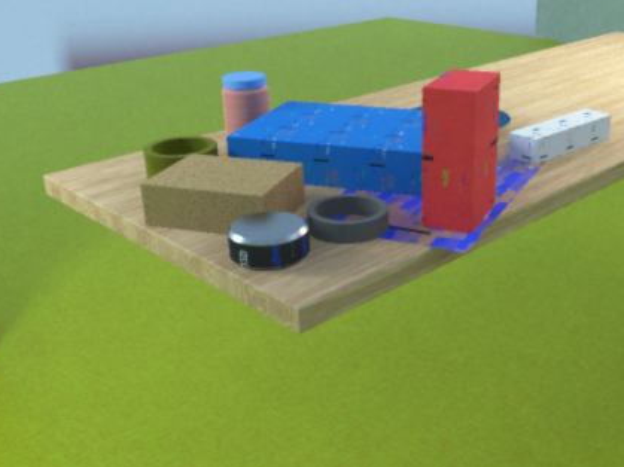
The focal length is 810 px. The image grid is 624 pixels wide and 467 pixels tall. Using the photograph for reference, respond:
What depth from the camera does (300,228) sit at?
84.8 centimetres

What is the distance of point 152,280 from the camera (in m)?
2.516

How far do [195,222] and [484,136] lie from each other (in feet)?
1.122

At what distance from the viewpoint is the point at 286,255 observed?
32.81 inches

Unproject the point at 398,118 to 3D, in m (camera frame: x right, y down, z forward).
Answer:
(0.122, -0.163, 1.137)

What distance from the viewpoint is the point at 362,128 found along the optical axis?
1096mm

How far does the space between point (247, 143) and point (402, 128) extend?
20.8 cm

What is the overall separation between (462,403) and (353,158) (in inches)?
38.70

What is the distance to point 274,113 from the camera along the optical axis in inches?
46.70

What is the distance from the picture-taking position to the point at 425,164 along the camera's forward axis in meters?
0.891

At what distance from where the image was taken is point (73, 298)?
2.436 m

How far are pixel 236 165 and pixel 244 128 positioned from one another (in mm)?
141

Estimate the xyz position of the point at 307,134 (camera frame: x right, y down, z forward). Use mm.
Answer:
(-6, -132, 1081)

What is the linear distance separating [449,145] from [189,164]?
32.8cm

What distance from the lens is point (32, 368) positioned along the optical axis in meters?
2.095

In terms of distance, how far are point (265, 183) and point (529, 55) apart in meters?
1.073

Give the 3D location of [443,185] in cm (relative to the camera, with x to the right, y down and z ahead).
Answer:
(14.6, -5.4, 89.0)

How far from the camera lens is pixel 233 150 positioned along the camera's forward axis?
1095 millimetres
